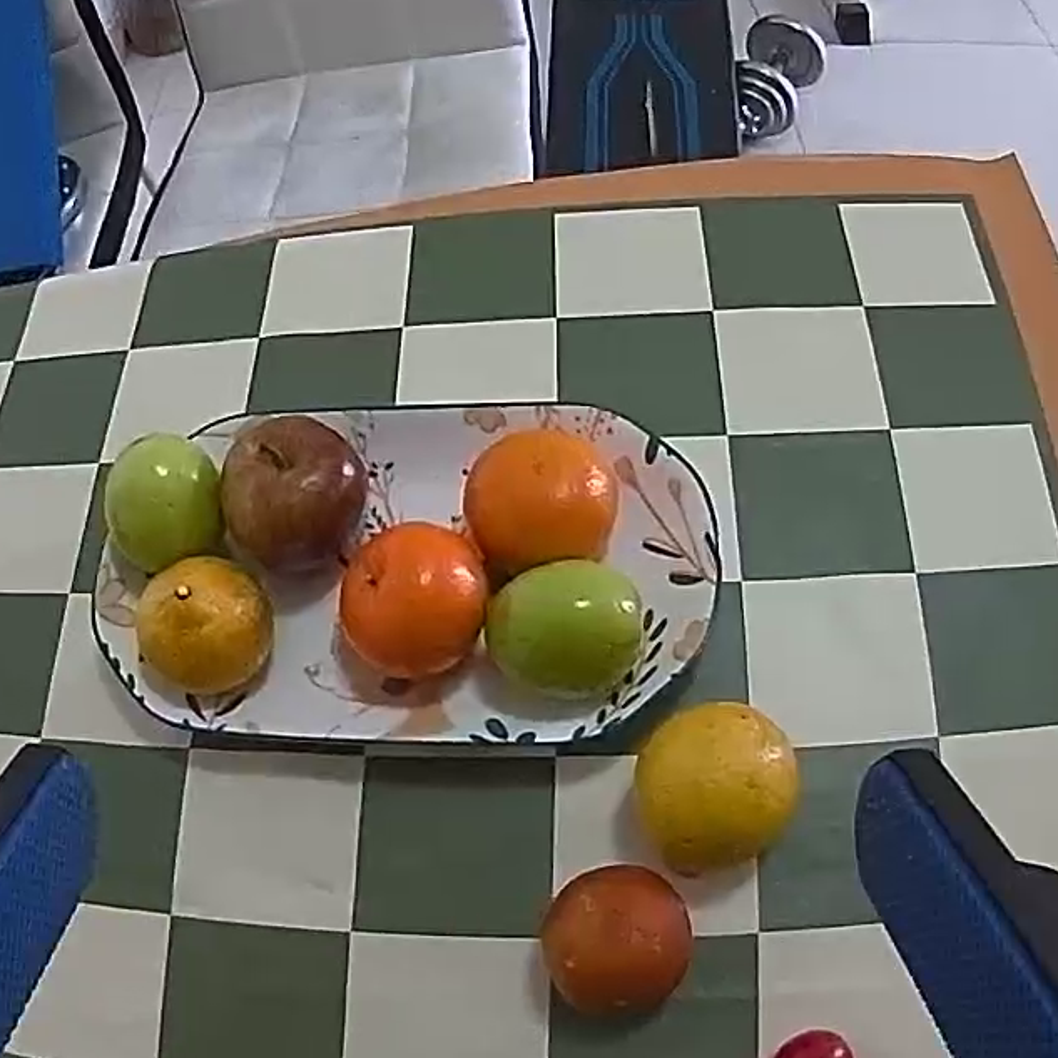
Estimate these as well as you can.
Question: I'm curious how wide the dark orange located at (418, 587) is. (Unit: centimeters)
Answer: 5.8 centimeters

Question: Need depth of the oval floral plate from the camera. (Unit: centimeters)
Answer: 42.5 centimeters

